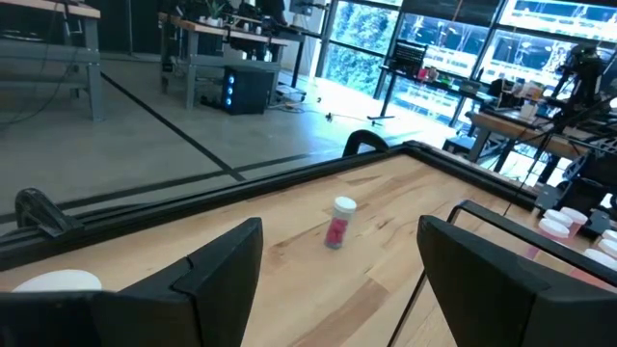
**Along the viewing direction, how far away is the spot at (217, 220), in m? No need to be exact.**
Looks like 0.39 m.

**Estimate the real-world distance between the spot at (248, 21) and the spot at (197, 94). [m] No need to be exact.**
They're about 0.93 m apart.

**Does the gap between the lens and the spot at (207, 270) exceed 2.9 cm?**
yes

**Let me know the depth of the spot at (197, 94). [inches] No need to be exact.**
131 in or so.

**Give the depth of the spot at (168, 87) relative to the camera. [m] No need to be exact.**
Somewhere near 3.55 m.

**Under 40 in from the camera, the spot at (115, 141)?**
no

